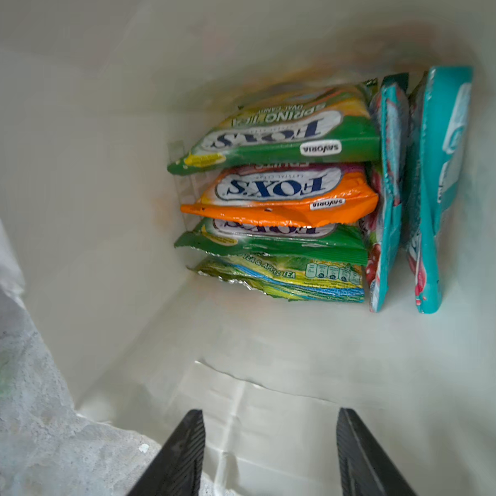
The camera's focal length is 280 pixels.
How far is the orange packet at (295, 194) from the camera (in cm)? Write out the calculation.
True size: about 13.6 cm
Edge pixels: (201, 196), (376, 194)
Apparent size = sqrt((376 - 201)^2 + (196 - 194)^2) = 175 px
Depth = focal length * true size / apparent size = 280 * 13.6 / 175 = 21.8 cm
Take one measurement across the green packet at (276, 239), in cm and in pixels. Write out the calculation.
True size: about 14.3 cm
Edge pixels: (183, 233), (364, 245)
Apparent size = sqrt((364 - 183)^2 + (245 - 233)^2) = 181 px
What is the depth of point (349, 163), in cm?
19.3
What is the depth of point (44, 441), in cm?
27.1
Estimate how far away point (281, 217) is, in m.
0.197
